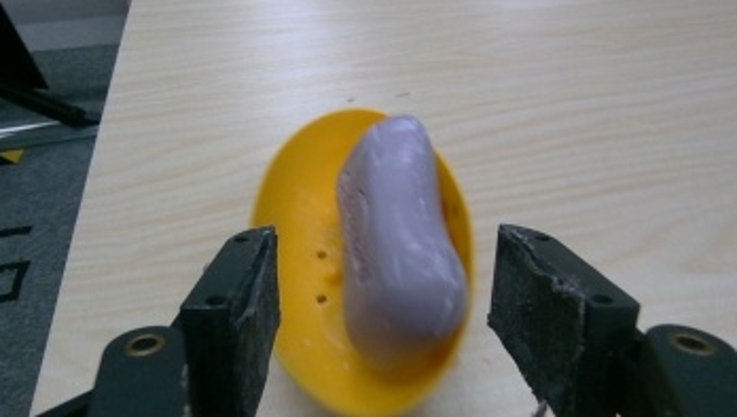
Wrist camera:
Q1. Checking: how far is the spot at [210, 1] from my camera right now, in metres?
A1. 0.37 metres

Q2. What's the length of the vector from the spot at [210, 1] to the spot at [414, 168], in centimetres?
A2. 31 centimetres

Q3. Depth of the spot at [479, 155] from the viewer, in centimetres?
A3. 26 centimetres

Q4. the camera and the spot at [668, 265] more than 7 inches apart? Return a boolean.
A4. True

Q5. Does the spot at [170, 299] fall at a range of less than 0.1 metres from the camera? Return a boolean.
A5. False

